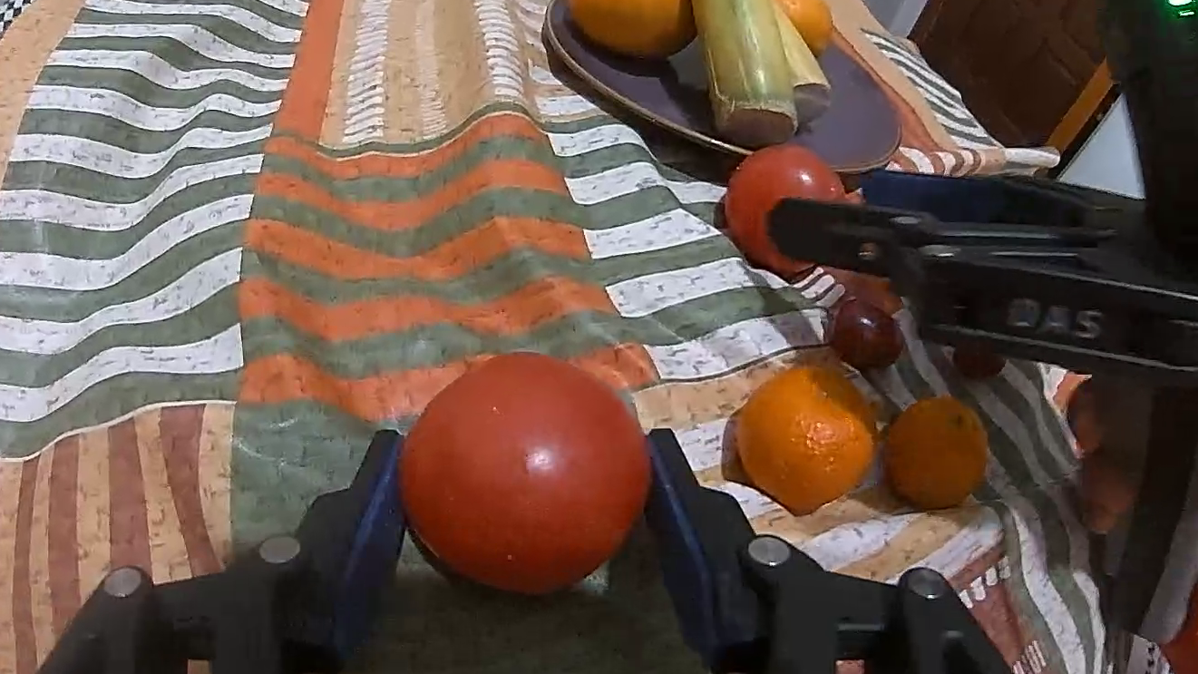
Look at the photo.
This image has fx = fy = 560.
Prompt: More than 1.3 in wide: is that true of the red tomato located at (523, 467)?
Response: yes

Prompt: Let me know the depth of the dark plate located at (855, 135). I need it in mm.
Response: I'd estimate 234 mm.

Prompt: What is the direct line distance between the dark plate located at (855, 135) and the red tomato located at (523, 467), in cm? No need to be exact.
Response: They're about 24 cm apart.

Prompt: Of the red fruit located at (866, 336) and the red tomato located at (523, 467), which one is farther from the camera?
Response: The red fruit lies farther out.

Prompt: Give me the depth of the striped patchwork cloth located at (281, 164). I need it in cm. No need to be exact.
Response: Roughly 17 cm from the viewpoint.

